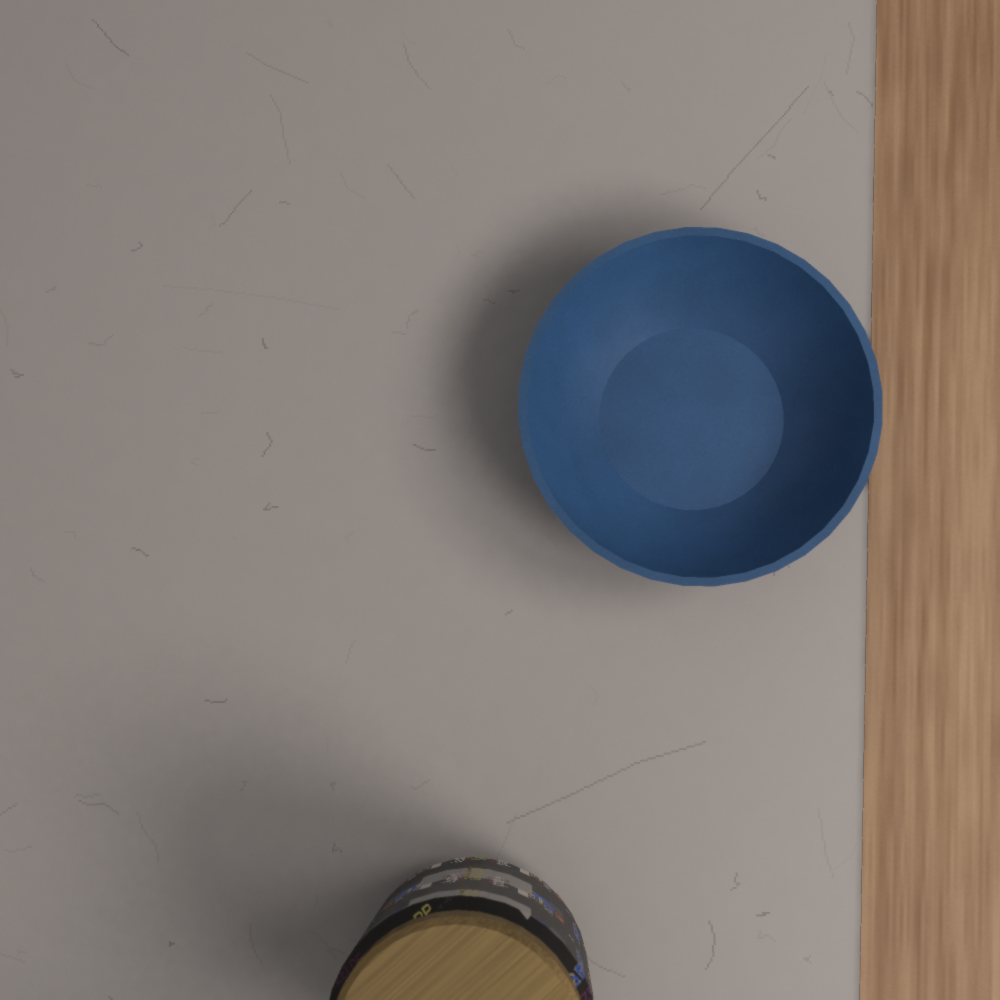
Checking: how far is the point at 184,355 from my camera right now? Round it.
58 cm
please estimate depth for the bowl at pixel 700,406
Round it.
57 cm
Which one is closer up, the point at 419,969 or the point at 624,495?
The point at 419,969
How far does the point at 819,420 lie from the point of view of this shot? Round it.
56 cm
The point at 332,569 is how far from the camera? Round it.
57 cm
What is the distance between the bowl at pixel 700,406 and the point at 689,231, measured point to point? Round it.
6 cm
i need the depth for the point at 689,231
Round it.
54 cm
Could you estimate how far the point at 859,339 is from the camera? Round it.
54 cm
